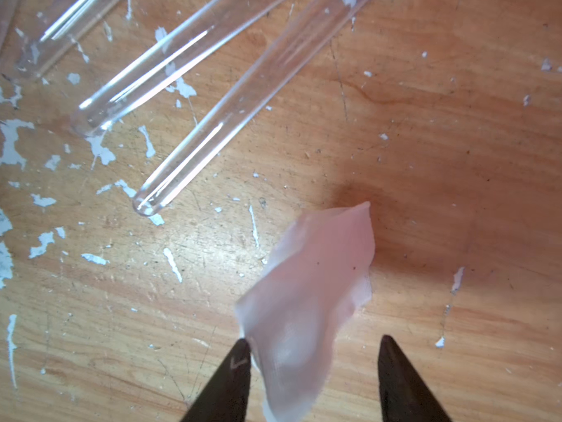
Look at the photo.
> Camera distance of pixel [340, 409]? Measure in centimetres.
About 16.0 centimetres.
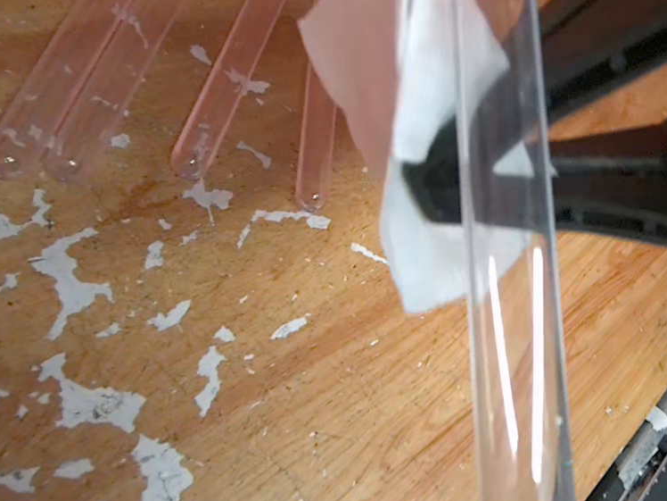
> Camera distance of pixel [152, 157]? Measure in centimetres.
About 26.5 centimetres.
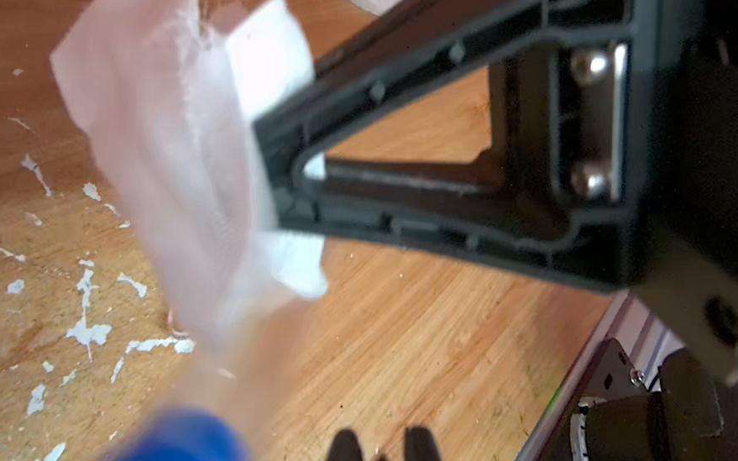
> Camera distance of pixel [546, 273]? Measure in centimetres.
About 11.4 centimetres.
